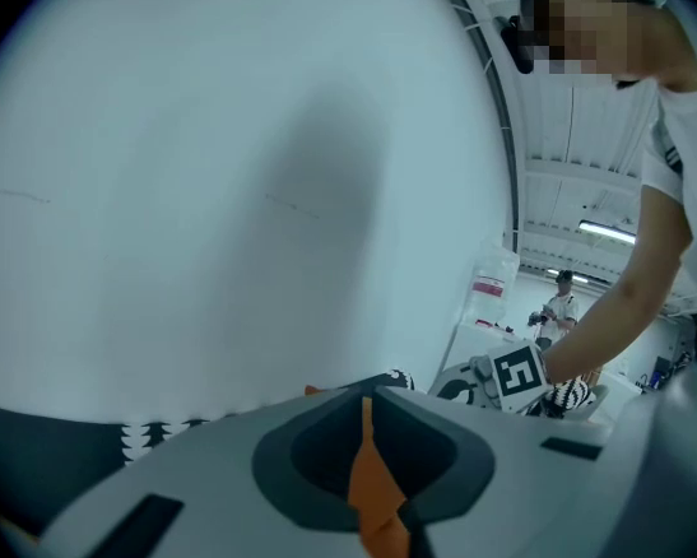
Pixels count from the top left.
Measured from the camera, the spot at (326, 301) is 38 centimetres away.
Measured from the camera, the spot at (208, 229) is 22 centimetres away.
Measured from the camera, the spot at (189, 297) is 22 centimetres away.
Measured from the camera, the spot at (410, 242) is 54 centimetres away.
